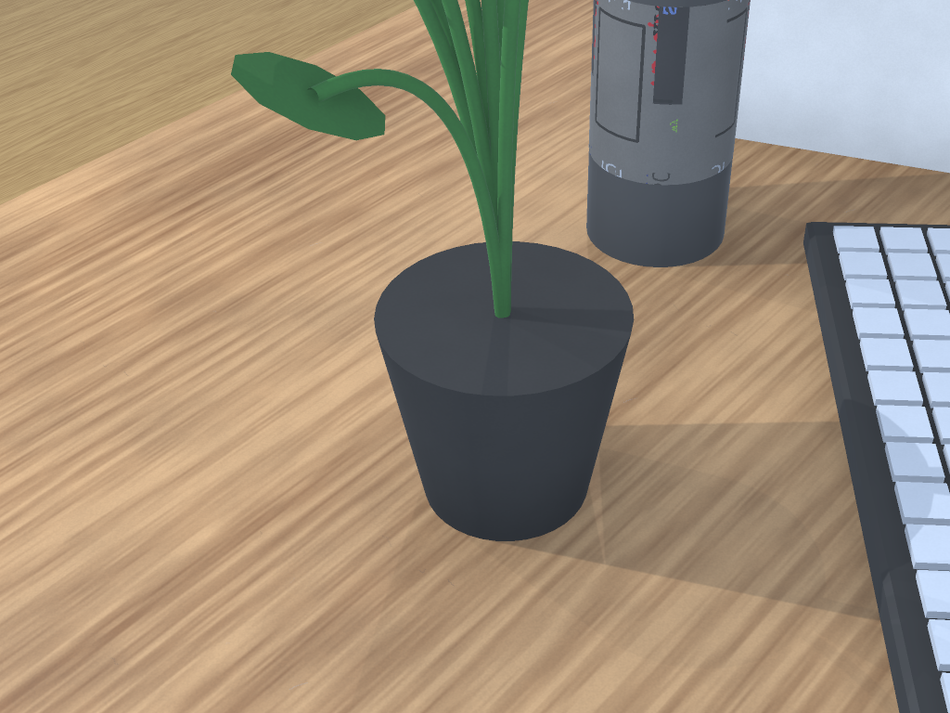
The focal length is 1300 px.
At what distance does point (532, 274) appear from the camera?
1.373 ft

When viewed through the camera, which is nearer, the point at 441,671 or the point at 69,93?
the point at 441,671

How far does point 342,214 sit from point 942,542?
0.989 ft

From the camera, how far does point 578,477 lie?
416 millimetres

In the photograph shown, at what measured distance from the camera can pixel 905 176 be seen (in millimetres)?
599

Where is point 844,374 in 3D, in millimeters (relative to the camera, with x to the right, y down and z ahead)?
(133, 7, 466)

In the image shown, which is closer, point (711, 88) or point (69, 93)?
point (711, 88)

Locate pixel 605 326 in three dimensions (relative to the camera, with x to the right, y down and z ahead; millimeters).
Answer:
(40, -9, 396)

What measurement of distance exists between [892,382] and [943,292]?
67 millimetres

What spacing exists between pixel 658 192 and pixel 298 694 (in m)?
0.253

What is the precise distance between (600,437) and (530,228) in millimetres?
177

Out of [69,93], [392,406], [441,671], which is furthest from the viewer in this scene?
[69,93]

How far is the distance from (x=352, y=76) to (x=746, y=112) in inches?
14.11

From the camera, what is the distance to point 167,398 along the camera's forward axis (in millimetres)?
487

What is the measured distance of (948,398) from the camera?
1.475 ft

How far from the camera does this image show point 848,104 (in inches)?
23.59

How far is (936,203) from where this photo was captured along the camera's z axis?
1.903 ft

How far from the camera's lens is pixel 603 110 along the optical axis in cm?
51.8

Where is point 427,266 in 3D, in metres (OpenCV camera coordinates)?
(-0.016, -0.029, 0.423)

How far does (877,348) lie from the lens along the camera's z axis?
18.60 inches

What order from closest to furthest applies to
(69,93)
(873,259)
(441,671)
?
(441,671) → (873,259) → (69,93)

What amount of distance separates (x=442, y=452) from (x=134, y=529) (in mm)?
113

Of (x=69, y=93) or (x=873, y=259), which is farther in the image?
(x=69, y=93)
